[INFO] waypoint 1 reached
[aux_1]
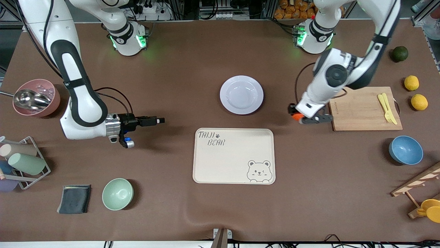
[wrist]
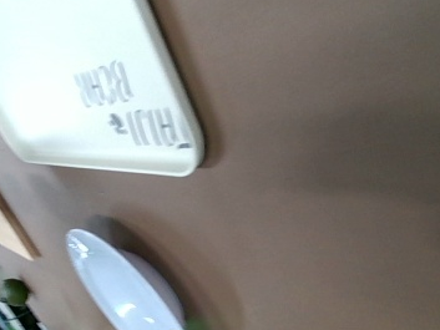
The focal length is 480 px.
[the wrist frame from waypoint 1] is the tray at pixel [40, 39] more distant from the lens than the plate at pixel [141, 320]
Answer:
no
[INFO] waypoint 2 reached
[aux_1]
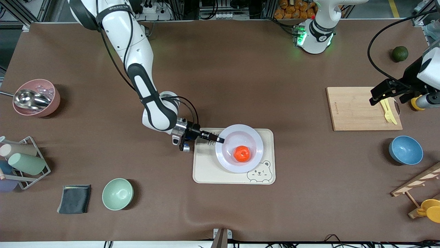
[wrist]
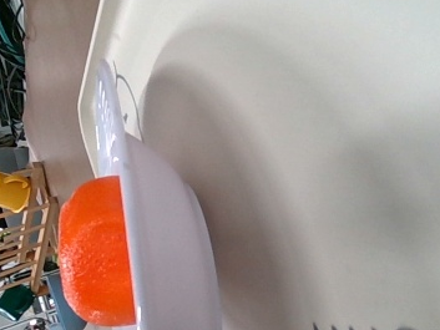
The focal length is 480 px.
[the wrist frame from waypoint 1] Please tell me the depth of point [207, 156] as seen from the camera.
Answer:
Relative to the camera, point [207, 156] sits at a depth of 32.9 cm.
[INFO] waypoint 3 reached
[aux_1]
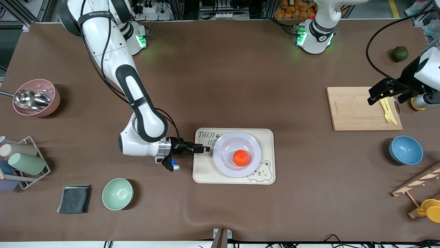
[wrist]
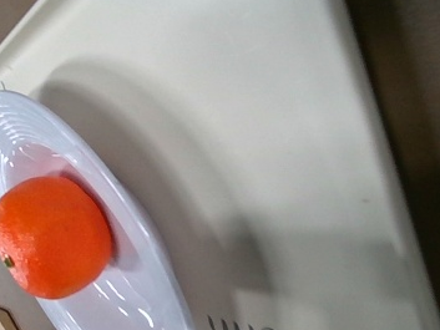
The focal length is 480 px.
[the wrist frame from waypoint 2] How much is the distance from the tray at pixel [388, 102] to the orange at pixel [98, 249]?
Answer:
Taking depth into account, the tray at pixel [388, 102] and the orange at pixel [98, 249] are 13.5 cm apart.
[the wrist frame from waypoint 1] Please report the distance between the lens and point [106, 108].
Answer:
From where the picture was taken, point [106, 108] is about 38.8 cm away.
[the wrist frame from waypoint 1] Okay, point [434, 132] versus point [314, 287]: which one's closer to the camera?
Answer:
Measured from the camera, the closer of point [434, 132] and point [314, 287] is point [434, 132].
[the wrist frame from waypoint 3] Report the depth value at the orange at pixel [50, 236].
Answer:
The distance between the lens and the orange at pixel [50, 236] is 26.2 cm.
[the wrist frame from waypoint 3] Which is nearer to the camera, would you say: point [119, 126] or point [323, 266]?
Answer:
Of point [119, 126] and point [323, 266], the lower depth value goes to point [323, 266].
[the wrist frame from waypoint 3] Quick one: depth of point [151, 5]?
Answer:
Point [151, 5] appears at a camera distance of 19.3 cm.
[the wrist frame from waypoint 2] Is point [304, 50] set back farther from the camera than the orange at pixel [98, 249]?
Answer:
no
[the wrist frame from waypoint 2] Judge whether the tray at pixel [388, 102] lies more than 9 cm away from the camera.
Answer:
yes
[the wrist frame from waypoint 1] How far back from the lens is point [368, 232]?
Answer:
Relative to the camera, point [368, 232] sits at a depth of 25.9 cm.
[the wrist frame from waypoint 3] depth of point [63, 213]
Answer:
The distance between the camera and point [63, 213] comes out to 27.0 cm.
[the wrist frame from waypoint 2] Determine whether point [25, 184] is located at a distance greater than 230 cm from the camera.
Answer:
no
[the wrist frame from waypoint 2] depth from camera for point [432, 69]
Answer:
Relative to the camera, point [432, 69] sits at a depth of 10.7 cm.
